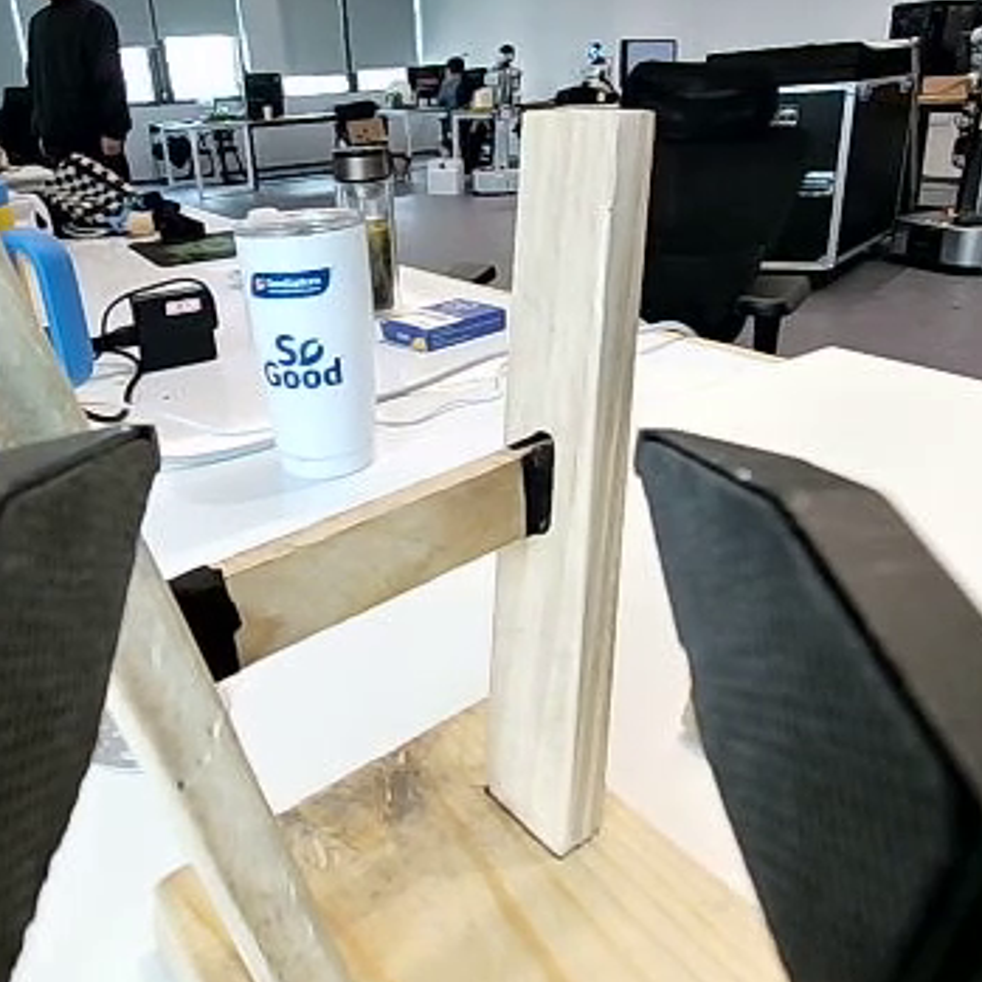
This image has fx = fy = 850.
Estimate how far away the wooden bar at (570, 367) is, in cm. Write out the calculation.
Actual span ≈ 21.3 cm
Opposite edges: (536, 835), (590, 111)
Apparent span = sqrt((590 - 536)^2 + (835 - 111)^2) = 726 px
Depth = focal length * actual span / apparent span = 850 * 21.3 / 726 = 24.9 cm
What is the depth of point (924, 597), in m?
0.060
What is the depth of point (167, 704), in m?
0.173
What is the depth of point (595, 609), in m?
0.247
